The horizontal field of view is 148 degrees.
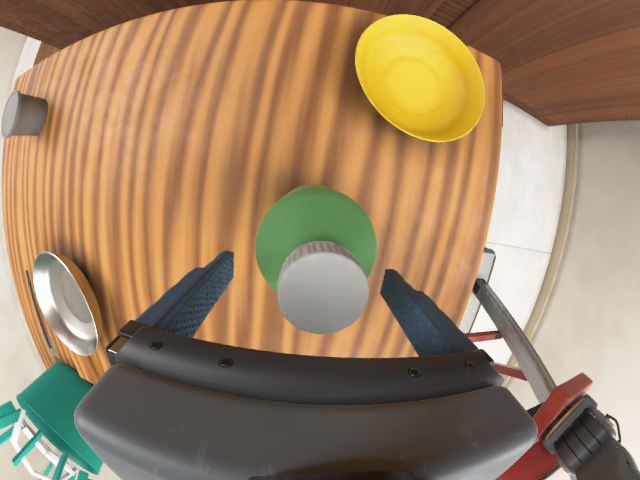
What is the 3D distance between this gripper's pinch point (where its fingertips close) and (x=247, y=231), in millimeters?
144

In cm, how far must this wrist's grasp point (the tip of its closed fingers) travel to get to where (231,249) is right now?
15.9

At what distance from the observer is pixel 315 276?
100 millimetres

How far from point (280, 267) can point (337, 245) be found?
0.044 metres

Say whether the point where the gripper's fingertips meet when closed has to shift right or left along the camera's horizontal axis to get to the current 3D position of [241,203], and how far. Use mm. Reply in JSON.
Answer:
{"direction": "left", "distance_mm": 92}

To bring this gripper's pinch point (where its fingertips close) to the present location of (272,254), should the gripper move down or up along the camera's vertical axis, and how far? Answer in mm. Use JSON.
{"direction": "up", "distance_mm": 20}

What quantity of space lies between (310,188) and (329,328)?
0.301ft

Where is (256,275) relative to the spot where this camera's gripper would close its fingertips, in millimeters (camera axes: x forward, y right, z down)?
(124, -78, 20)

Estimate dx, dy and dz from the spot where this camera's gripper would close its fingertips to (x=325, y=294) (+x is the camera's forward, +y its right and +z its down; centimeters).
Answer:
(-10.4, 1.1, -0.6)

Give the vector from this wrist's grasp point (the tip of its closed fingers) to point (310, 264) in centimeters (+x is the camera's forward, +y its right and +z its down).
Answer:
(-10.7, 0.5, -1.9)

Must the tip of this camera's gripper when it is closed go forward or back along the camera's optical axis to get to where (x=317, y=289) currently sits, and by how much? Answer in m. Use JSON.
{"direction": "back", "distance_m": 0.105}

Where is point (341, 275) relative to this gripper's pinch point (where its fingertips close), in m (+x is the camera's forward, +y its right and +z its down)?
(-0.106, 0.018, -0.014)

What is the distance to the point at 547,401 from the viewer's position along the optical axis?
0.283 meters

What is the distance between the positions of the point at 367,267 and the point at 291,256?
6.6 cm

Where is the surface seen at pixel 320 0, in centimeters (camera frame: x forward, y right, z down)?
(54.8, 0.2, -79.4)

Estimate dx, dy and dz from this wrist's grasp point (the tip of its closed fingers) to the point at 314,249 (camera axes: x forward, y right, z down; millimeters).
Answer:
(-104, 7, -25)

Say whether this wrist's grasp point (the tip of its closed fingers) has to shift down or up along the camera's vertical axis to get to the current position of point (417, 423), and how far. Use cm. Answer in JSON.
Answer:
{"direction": "down", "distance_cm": 1.7}

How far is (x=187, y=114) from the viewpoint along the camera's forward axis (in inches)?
10.70

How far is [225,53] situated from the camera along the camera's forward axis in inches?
9.99

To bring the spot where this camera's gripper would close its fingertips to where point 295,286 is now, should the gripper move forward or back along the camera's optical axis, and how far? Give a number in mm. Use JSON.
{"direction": "back", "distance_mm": 106}
